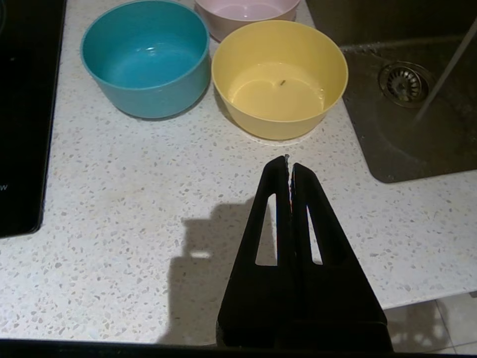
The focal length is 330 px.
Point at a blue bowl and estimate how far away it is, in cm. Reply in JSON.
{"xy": [146, 40], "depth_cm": 33.7}
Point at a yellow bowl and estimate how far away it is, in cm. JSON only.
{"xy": [279, 63], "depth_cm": 34.3}
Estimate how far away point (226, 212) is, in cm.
28.3
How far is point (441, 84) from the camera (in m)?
0.347
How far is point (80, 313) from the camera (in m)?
0.243
